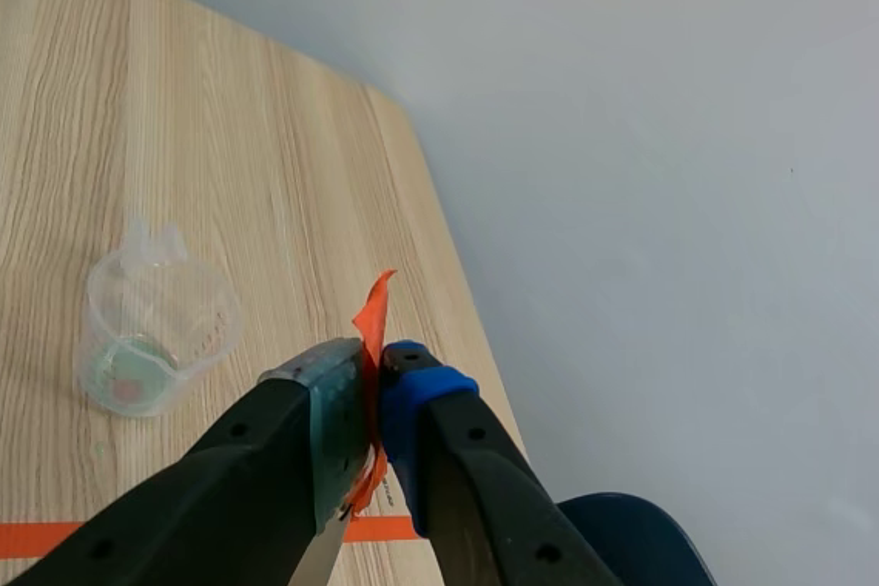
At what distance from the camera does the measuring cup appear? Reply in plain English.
About 0.448 meters from the camera.
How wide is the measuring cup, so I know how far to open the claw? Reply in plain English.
Roughly 0.109 meters.
